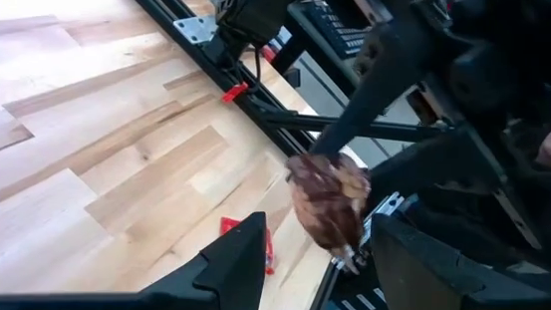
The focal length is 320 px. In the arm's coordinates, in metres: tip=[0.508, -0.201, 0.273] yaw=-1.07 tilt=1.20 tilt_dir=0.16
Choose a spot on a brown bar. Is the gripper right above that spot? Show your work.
Brown bar: at (328, 199)
Where the gripper would land: below the image
Offset right in the image ≈ 0.002 m
Offset up in the image ≈ 0.010 m
Image right, in the arm's axes = (cos(yaw), sin(yaw)) = (cos(-1.07), sin(-1.07)) = (0.480, -0.877)
Image up, in the arm's axes = (-sin(yaw), cos(yaw)) = (0.877, 0.480)
Move = offset right * image right + offset up * image up = 0.002 * (0.480, -0.877) + 0.010 * (0.877, 0.480) = (0.010, 0.003) m
Target = tip + move = (0.508, -0.201) + (0.010, 0.003) = (0.518, -0.198) m
Length of the move = sqrt(0.010^2 + 0.003^2) = 0.010 m
Lined up (within 0.02 m)? 0.010 < 0.02, so yes
